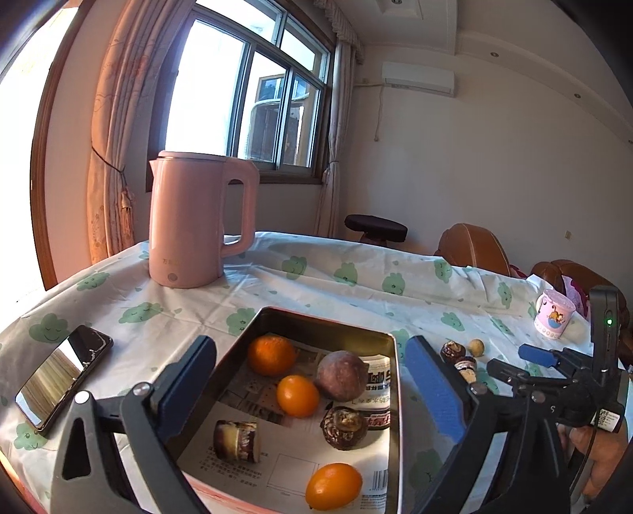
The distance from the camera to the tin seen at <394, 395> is 7.0 inches.
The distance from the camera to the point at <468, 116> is 67.7 inches.
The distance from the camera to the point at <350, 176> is 98.1 inches.
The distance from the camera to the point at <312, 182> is 85.0 inches.
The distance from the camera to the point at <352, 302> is 14.9 inches.
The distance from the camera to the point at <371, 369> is 9.4 inches.
